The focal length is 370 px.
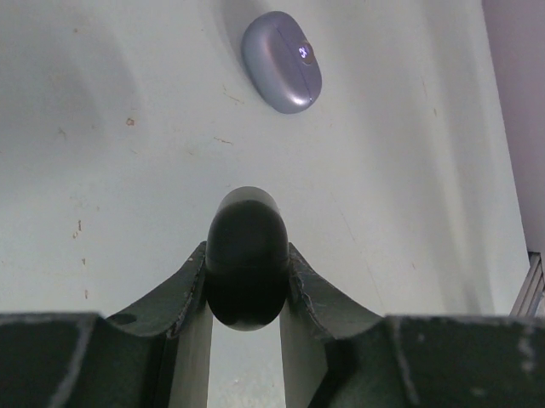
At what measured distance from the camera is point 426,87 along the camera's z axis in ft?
1.34

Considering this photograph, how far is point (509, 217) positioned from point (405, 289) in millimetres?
346

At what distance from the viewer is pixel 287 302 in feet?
0.35

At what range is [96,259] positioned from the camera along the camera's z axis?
6.51 inches

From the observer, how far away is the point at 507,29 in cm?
57.2

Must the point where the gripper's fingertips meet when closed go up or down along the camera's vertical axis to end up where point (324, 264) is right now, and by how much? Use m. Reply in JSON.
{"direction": "down", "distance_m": 0.027}

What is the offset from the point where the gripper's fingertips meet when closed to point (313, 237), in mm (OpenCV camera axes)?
(39, 5, 122)

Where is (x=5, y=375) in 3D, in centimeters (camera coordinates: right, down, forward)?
(-2.2, 1.4, 2.9)

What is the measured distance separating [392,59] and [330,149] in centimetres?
13.9

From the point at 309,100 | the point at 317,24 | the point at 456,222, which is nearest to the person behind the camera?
the point at 309,100

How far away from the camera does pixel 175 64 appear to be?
197mm

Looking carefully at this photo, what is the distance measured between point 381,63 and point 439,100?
0.13 m

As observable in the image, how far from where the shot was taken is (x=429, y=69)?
1.364ft

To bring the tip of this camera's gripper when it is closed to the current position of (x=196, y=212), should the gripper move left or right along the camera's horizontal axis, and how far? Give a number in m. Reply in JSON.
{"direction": "left", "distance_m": 0.033}

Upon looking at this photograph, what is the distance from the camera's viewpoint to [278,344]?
0.24m

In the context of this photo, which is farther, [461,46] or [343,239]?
[461,46]

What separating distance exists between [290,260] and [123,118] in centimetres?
11.5

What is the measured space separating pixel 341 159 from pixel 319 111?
4.2 centimetres

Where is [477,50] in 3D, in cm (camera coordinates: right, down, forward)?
(28.5, -21.5, 52.3)

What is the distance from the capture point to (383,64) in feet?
1.14

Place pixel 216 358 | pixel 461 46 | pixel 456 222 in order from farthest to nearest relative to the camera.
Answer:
pixel 461 46 → pixel 456 222 → pixel 216 358

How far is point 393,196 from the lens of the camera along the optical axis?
1.156ft

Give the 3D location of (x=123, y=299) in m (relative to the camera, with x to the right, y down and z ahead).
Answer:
(-0.072, 0.046, 0.174)

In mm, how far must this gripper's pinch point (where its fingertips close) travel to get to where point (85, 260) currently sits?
77

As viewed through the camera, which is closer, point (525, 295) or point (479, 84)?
point (479, 84)

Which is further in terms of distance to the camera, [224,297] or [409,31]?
[409,31]

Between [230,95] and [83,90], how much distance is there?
0.09 m
